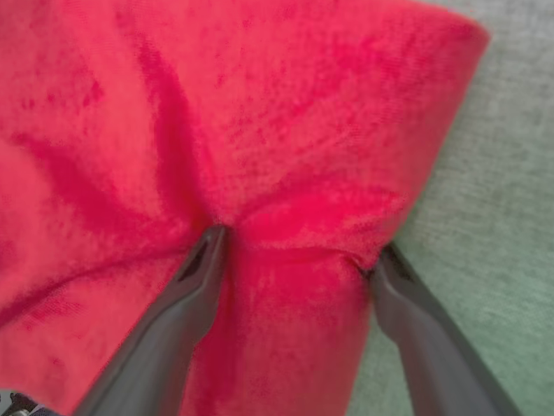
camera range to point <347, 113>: 8.4 cm.
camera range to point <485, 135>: 7.8 cm.
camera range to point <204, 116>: 10.0 cm.
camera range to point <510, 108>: 7.6 cm.
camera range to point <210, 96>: 9.8 cm.
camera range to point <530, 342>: 8.1 cm.
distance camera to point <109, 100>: 10.9 cm.
